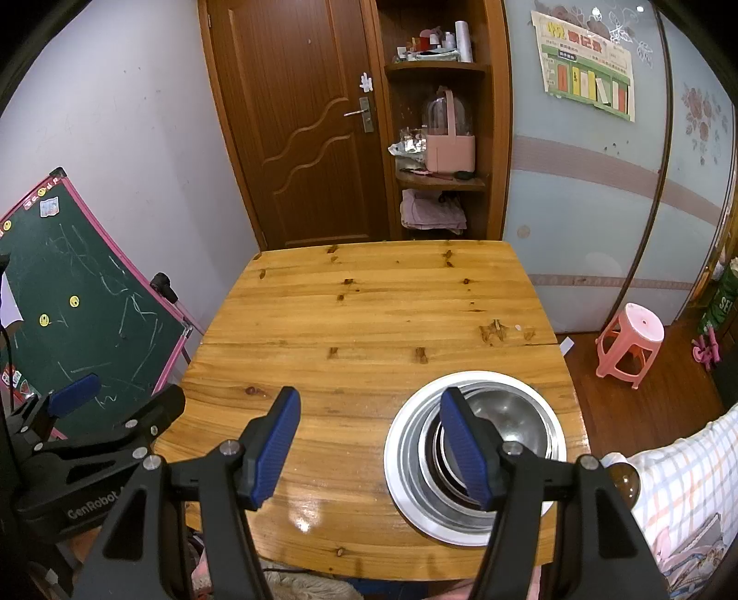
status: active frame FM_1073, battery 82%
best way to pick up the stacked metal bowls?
Grip the rim, keep it level
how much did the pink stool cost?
Can't tell from the photo
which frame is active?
FM_1073
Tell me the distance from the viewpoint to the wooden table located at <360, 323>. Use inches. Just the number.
19.1
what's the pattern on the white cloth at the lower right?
It has a checked pattern of pale coloured lines.
